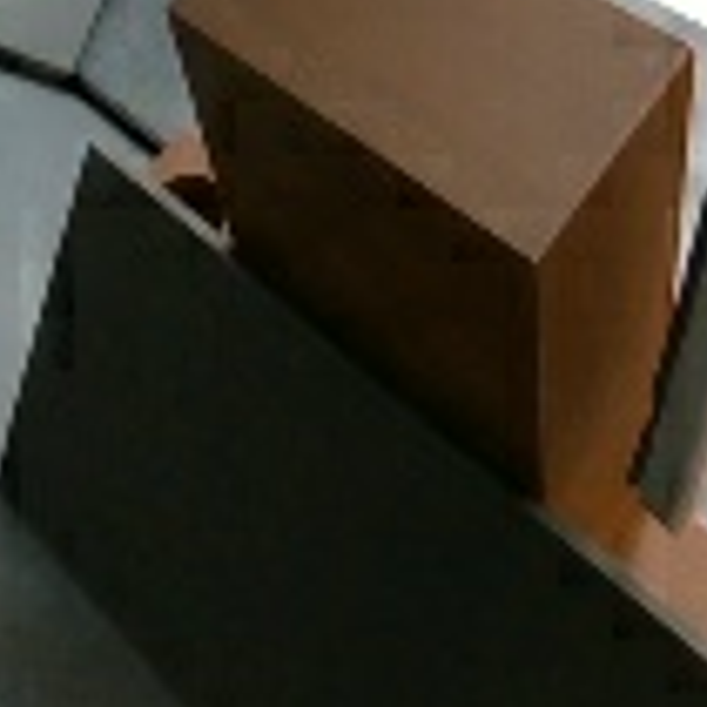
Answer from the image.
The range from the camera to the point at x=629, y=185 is 119 mm.
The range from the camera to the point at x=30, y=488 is 180 mm.
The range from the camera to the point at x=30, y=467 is 180 mm.
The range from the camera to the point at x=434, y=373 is 137 mm.
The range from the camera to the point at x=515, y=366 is 122 mm.
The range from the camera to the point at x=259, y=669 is 152 mm.
